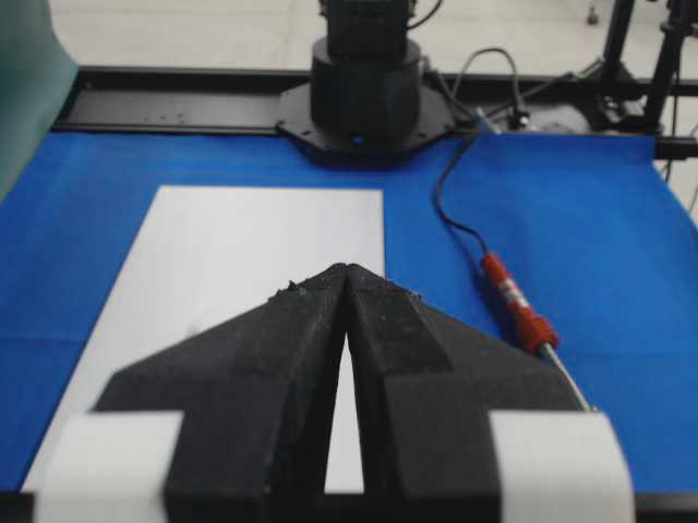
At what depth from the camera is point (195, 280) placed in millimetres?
528

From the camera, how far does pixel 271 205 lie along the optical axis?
0.616m

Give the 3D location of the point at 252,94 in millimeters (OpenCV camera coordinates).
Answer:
(-96, -185, 788)

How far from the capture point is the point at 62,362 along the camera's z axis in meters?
0.463

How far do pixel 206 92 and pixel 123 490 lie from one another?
0.770 meters

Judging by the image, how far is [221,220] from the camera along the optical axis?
59.5 centimetres

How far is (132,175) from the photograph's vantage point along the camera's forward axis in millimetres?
662

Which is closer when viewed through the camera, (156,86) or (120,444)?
(120,444)

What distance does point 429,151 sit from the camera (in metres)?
0.698

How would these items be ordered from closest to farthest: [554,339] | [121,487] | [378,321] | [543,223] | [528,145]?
[121,487] < [378,321] < [554,339] < [543,223] < [528,145]

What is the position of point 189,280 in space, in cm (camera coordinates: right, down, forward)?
(-11.2, 1.8, 52.8)

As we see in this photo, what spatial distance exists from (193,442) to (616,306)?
493 millimetres

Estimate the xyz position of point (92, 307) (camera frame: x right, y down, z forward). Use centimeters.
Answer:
(-17.9, 3.7, 50.8)

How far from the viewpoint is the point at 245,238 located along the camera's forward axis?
22.61 inches

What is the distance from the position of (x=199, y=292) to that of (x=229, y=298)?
2.4 centimetres

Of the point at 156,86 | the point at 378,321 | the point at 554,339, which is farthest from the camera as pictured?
the point at 156,86

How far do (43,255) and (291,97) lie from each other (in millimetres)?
307

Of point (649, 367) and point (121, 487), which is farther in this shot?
point (649, 367)

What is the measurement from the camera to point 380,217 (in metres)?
0.601

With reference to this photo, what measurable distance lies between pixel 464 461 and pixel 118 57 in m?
1.670

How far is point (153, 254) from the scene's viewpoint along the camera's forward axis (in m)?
0.556

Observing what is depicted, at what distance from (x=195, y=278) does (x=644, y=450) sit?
328 millimetres

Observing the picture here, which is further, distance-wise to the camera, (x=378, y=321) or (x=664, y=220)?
(x=664, y=220)
